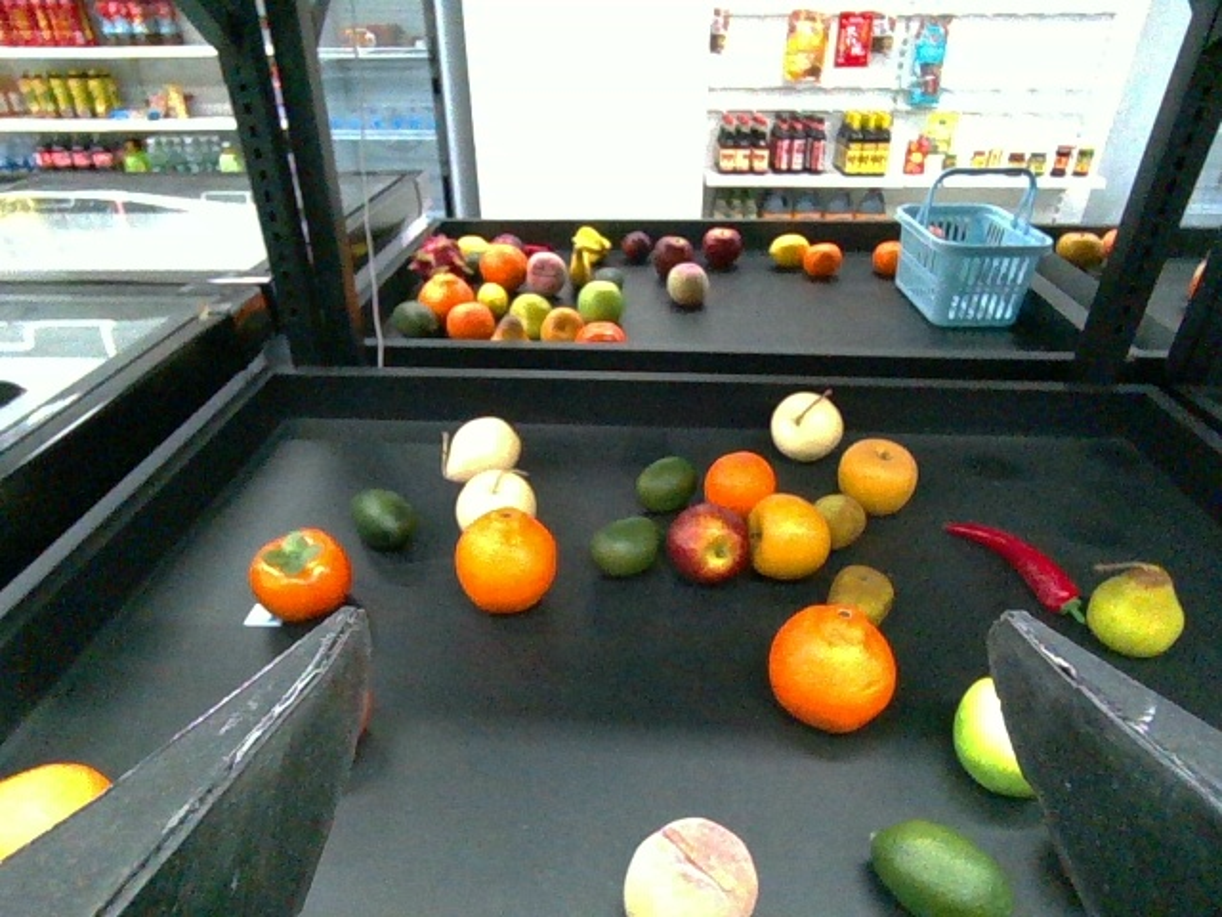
Farther one, the peach or the red chilli?
Answer: red chilli
Farther one, the persimmon or the avocado?
Answer: persimmon
open gripper how much for the orange? I need it in mm. Leave out the unit.
Answer: 98
